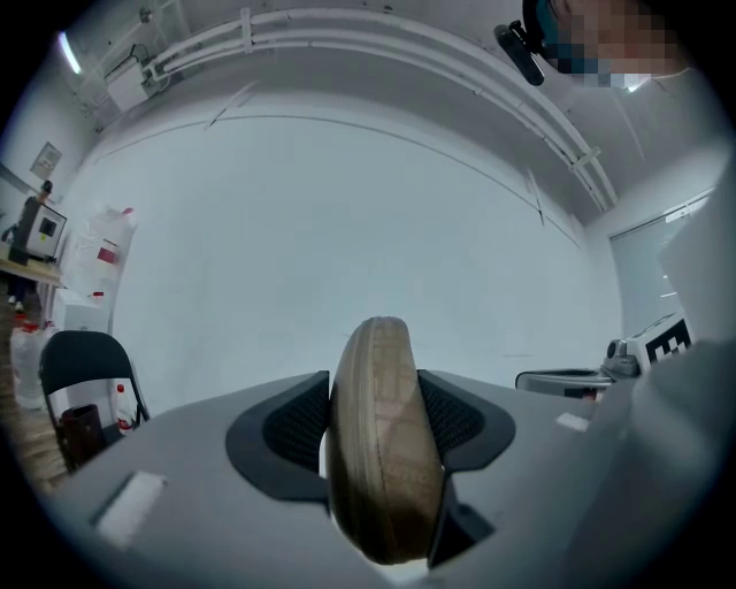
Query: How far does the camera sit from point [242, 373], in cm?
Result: 46.9 centimetres
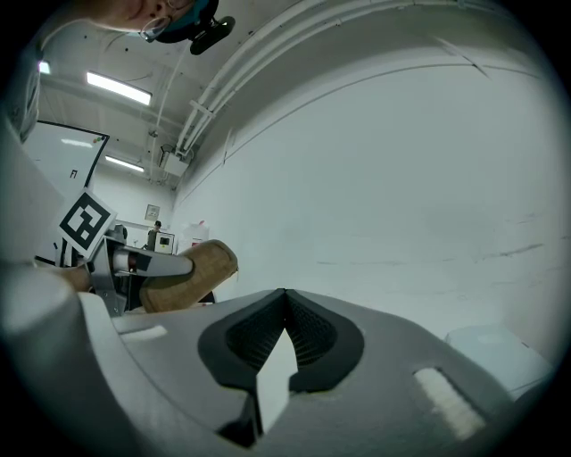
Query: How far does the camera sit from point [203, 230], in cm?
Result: 128.2 centimetres
